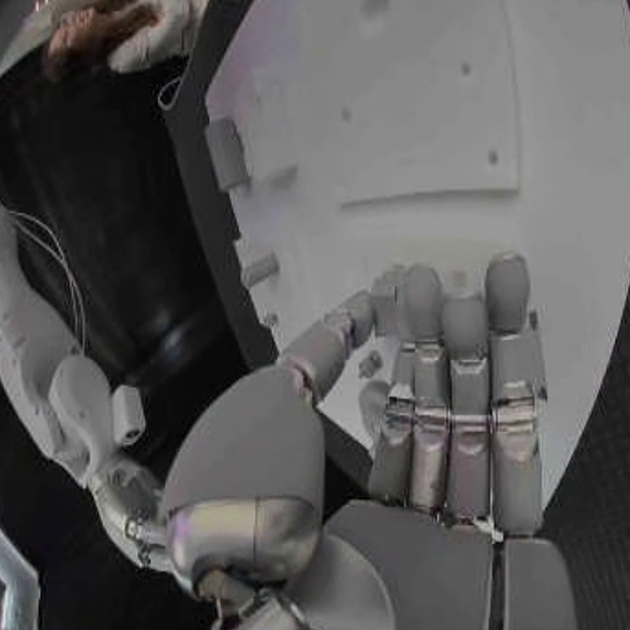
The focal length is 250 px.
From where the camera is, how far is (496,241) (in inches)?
3.45

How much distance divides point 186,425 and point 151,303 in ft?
1.781

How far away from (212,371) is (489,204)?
1455 mm

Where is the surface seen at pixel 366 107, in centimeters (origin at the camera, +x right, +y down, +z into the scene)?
(2.2, -8.7, 11.3)

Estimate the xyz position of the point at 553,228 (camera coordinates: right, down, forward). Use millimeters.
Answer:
(92, -32, 69)

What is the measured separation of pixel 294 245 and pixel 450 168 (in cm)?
15.4

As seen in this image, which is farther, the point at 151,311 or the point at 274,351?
the point at 151,311

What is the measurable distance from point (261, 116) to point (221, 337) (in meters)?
1.326

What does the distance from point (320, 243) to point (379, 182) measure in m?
0.078

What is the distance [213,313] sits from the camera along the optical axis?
1.395m

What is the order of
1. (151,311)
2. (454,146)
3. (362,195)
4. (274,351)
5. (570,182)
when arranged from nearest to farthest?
1. (570,182)
2. (454,146)
3. (362,195)
4. (274,351)
5. (151,311)

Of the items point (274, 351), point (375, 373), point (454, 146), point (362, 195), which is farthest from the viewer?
point (274, 351)

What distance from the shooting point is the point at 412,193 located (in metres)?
0.119

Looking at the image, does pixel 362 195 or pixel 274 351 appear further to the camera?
pixel 274 351

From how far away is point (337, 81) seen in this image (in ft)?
0.404

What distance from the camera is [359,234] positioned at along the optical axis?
0.159 m

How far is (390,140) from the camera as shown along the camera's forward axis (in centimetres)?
11.0

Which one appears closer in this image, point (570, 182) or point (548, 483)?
point (570, 182)

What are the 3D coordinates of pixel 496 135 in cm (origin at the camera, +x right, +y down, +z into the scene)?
(6.5, -5.9, 7.1)

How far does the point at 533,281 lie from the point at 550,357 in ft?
0.104

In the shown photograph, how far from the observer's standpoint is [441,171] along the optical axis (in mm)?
95

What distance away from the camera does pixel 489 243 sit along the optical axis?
0.294 feet

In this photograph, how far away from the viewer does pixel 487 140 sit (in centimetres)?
7.5
